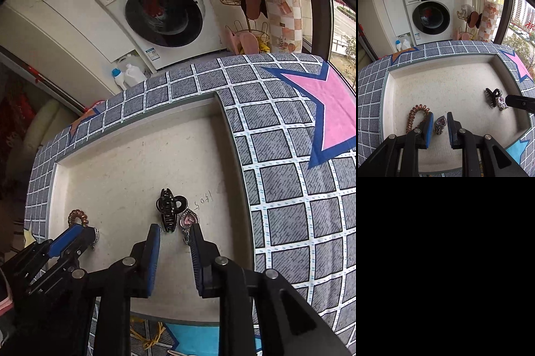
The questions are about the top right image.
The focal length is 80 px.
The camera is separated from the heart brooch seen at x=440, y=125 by 135 millimetres.
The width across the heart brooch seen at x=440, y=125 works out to 16 millimetres.
